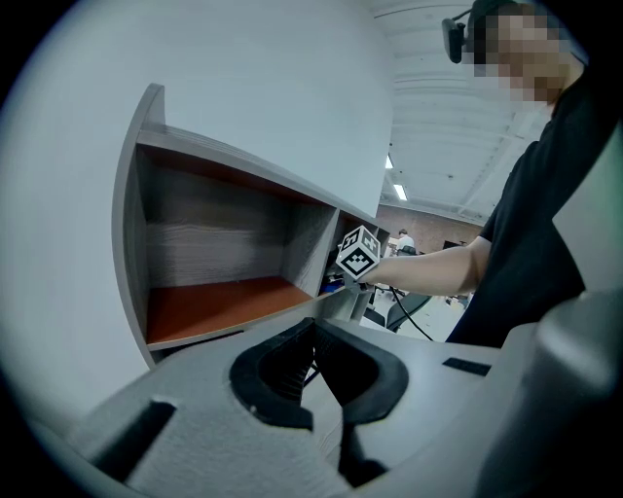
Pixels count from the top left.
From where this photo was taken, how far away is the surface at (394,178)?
About 3463 millimetres
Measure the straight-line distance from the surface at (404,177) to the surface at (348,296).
About 3967 millimetres
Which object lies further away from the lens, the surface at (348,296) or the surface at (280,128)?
The surface at (348,296)
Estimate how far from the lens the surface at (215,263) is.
About 262 millimetres
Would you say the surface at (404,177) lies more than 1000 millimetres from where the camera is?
Yes
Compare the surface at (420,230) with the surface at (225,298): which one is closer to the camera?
The surface at (225,298)
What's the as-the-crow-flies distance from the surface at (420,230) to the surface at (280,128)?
About 5337 millimetres
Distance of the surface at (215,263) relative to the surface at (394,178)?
About 4443 millimetres
